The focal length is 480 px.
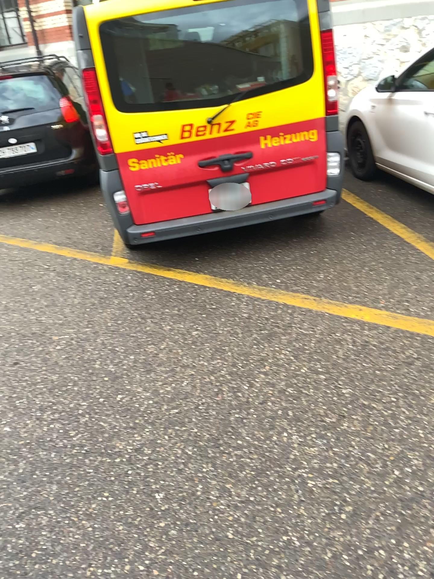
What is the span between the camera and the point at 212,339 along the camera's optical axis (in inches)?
109

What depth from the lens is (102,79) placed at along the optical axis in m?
3.22

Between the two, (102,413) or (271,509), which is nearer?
(271,509)

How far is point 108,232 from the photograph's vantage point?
4543 mm

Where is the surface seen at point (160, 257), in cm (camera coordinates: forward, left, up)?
(394, 46, 21)

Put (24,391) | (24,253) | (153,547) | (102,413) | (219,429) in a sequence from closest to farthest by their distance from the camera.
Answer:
1. (153,547)
2. (219,429)
3. (102,413)
4. (24,391)
5. (24,253)

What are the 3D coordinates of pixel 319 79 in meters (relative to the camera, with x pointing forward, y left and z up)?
(3.35, -0.72, 1.42)

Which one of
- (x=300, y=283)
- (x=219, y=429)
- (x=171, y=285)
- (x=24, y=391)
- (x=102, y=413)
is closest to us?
(x=219, y=429)

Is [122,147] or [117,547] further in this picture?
[122,147]

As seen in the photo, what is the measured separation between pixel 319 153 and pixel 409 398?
82.6 inches

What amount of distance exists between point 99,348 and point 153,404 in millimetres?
672

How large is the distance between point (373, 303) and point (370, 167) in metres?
2.52

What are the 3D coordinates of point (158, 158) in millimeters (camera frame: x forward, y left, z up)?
(3422, 412, 889)

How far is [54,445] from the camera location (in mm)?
2162

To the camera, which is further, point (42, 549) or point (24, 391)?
point (24, 391)

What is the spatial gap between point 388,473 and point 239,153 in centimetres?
241

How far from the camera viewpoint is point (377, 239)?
3.69 metres

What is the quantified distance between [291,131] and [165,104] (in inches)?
36.6

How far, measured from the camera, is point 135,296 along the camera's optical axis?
3393 millimetres

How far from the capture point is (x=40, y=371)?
2.72 metres

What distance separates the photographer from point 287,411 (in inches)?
85.4

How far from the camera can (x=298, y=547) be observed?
160 cm

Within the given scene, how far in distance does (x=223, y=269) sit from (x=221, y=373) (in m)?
1.27
